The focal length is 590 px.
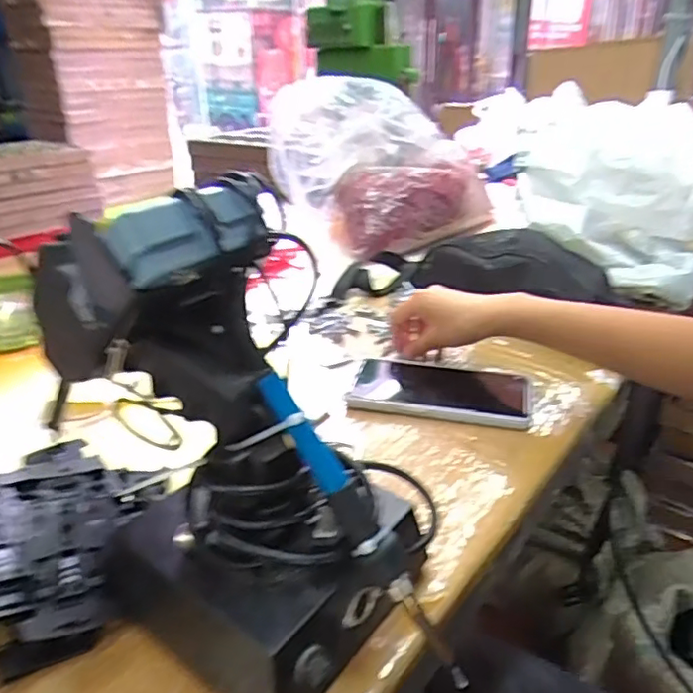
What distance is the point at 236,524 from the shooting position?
29.6cm

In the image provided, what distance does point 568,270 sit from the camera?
0.67 meters

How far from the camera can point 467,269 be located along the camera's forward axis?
690 millimetres

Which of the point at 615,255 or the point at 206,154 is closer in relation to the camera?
the point at 615,255

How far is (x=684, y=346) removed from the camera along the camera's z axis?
0.44 metres

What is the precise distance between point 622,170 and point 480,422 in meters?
0.43

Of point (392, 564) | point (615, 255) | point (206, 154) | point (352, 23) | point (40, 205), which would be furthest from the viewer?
point (40, 205)

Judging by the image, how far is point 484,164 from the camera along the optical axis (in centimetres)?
156.1

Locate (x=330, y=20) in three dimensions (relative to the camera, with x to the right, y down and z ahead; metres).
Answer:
(-0.029, -0.621, 1.132)

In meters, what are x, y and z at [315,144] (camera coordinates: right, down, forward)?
(-0.048, -0.318, 0.931)

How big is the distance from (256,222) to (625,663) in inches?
25.37

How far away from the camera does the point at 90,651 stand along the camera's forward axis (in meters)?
0.32

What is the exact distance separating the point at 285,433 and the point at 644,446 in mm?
1065

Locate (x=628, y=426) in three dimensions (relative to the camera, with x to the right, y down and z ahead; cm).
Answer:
(55.6, 15.9, 114.2)

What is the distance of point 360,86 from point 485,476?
74.1cm

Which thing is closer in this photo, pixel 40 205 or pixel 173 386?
pixel 173 386

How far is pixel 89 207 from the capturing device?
2.49 meters

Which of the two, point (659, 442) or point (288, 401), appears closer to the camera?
point (288, 401)

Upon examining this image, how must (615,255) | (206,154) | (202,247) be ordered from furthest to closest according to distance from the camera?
(206,154) → (615,255) → (202,247)

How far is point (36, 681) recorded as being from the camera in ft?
0.98

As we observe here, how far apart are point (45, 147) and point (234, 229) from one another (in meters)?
2.47

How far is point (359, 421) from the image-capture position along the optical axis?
0.51 meters

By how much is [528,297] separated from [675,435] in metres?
0.79
